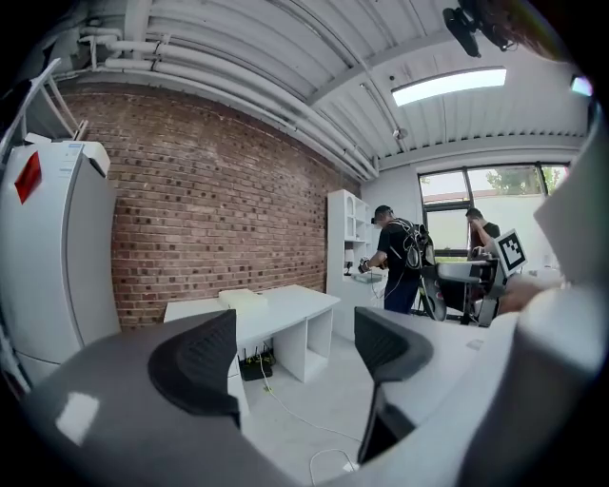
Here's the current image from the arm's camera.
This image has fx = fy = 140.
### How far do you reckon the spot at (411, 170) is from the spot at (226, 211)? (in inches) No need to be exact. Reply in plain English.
The spot at (411, 170) and the spot at (226, 211) sit about 136 in from each other.

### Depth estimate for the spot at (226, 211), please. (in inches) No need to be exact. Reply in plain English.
The spot at (226, 211) lies at roughly 44 in from the camera.

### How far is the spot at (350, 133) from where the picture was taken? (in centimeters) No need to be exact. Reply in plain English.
The distance from the camera to the spot at (350, 133) is 204 cm.

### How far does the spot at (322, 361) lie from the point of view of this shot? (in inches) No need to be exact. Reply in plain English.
In this image, the depth of the spot at (322, 361) is roughly 45 in.

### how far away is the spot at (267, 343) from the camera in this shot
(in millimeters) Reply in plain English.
The distance between the lens and the spot at (267, 343) is 1242 mm.

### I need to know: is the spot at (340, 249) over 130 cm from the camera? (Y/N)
Y

